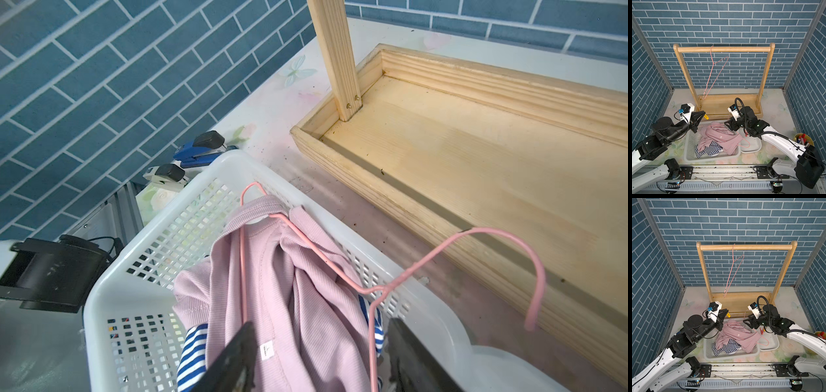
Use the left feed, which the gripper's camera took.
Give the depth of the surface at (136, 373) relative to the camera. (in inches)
Around 9.2 inches.
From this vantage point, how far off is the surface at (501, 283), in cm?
20.8 centimeters or so.
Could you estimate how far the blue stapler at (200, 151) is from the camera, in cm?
46.9 centimeters or so.
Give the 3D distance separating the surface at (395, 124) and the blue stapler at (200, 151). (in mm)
They're about 394 millimeters apart.
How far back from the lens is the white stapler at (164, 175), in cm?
Looks like 43.4 centimeters.
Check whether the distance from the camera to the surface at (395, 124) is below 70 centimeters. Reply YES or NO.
YES
